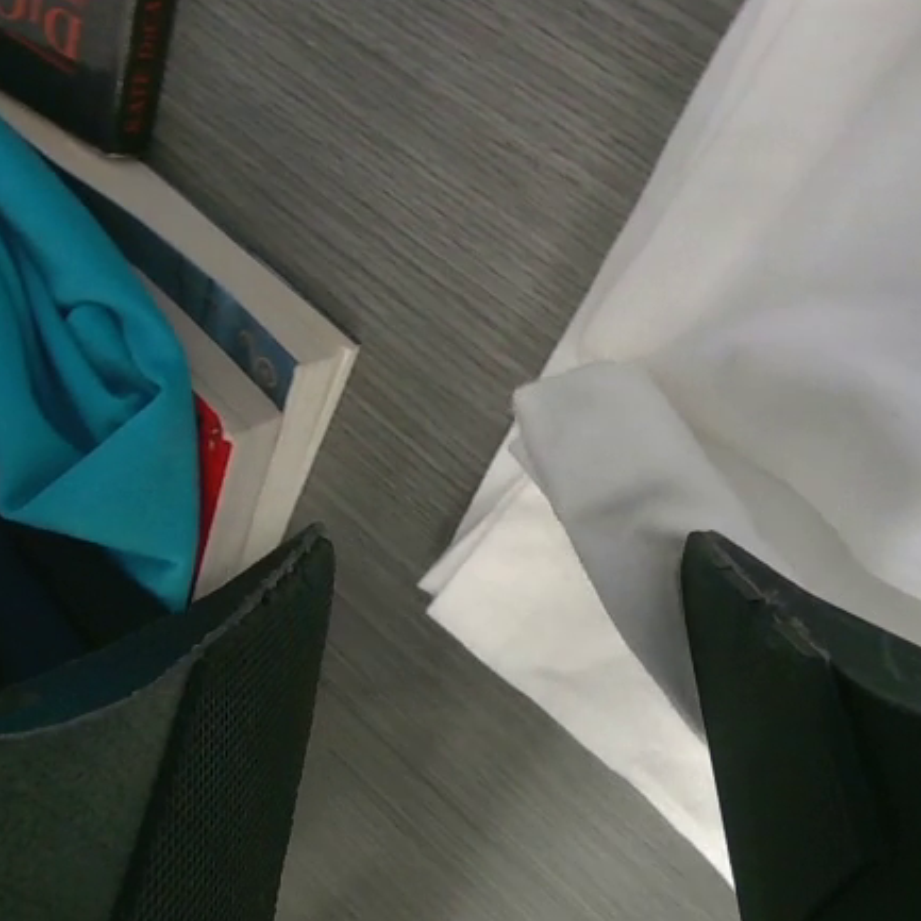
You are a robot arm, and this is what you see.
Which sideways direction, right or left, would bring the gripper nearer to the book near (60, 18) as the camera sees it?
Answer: Left
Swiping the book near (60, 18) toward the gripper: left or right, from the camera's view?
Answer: Right
